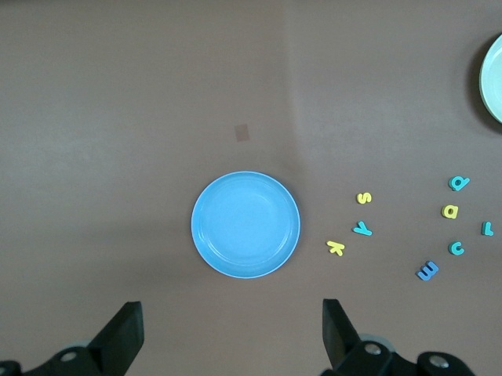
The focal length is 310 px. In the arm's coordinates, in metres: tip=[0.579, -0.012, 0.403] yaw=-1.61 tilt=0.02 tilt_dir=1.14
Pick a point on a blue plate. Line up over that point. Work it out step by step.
Blue plate: pixel (245, 215)
Going straight down, the gripper lands at: (251, 207)
Error right in the image ≈ -0.013 m
Error up in the image ≈ -0.016 m
Image right, in the arm's axes = (cos(yaw), sin(yaw)) = (cos(-1.61), sin(-1.61)) = (-0.039, -0.999)
Image up, in the arm's axes = (-sin(yaw), cos(yaw)) = (0.999, -0.039)
Move = error right × image right + error up × image up = -0.013 × (-0.039, -0.999) + (-0.016) × (0.999, -0.039) = (-0.015, 0.014) m
Goal = tip + move = (0.579, -0.012) + (-0.015, 0.014) = (0.564, 0.002) m
Distance to move = √((-0.015)² + 0.014²) = 0.021 m
Already lined up (within 0.02 m)? 0.021 ≥ 0.02, so no
